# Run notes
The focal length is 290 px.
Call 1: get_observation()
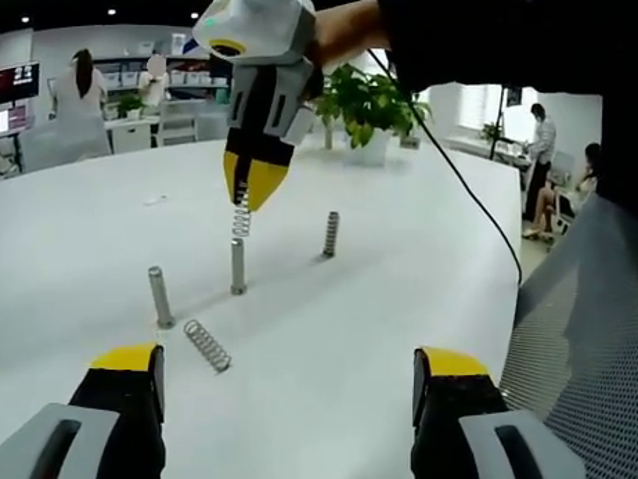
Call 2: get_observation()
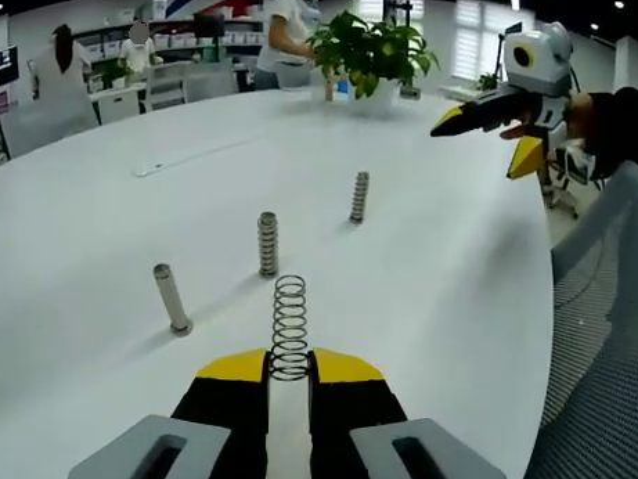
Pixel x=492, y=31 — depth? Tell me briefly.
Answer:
Approximately 3.3 m.
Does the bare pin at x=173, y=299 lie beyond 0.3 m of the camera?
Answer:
nope
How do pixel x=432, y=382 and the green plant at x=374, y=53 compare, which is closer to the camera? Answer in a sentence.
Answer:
It looks like pixel x=432, y=382 is nearer.
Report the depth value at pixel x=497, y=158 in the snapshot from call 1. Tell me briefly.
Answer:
Looks like 2.7 m.
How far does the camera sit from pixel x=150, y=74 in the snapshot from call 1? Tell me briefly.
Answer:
Estimated at 3.3 m.
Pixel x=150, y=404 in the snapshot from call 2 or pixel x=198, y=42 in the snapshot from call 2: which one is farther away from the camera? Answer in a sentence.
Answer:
Pixel x=198, y=42 in the snapshot from call 2 is deeper.
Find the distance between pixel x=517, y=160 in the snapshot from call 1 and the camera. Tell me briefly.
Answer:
About 2.6 m from the camera.
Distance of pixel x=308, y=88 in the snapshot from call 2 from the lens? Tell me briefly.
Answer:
Around 1.3 m.
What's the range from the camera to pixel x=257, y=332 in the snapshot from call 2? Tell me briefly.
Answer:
Looks like 0.2 m.
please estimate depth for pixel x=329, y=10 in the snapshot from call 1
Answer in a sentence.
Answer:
It's roughly 0.2 m from the lens.
